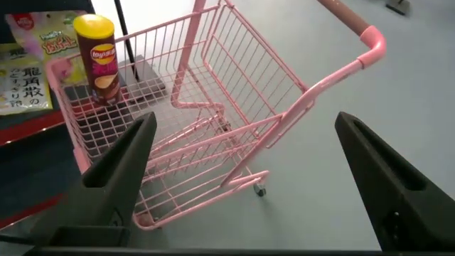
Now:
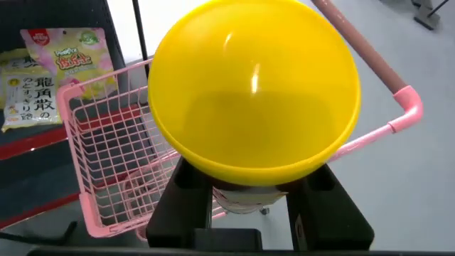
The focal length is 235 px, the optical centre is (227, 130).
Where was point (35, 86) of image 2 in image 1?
[23, 75]
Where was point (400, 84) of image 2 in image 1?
[365, 26]
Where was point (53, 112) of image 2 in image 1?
[42, 98]
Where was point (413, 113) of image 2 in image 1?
[378, 48]
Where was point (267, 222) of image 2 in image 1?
[265, 204]
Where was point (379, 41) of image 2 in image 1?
hidden
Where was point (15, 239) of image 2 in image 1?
[12, 241]
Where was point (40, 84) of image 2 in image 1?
[27, 74]
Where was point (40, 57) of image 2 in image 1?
[26, 42]
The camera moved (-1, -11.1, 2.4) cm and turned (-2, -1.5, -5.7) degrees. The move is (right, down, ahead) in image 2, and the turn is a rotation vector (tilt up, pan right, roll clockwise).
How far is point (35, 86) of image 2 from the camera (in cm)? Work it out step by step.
Same point in image 1: (23, 75)
Lens distortion: small
Without the rotation = (23, 75) rotated by (2, 1.5, 5.7) degrees = (38, 48)
Shift in y = 48 − 86 = -38 px
Pixels from centre = 48 − 130 = -82 px
Depth = (focal length × move down − pixels from centre × move ahead) / shift = (235 × (-11.1) − (-82) × 2.4) / (-38) = (-2608.5 − (-196.8)) / (-38) = -2411.7 / (-38) = 63.5 cm
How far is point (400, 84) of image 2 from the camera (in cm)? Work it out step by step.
Same point in image 1: (365, 26)
Lens distortion: small
Without the rotation = (365, 26) rotated by (2, 1.5, 5.7) degrees = (386, 29)
Shift in y = 29 − 84 = -55 px
Pixels from centre = 29 − 130 = -101 px
Depth = (focal length × move down − pixels from centre × move ahead) / shift = (235 × (-11.1) − (-101) × 2.4) / (-55) = (-2608.5 − (-242.4)) / (-55) = -2366.1 / (-55) = 43.0 cm
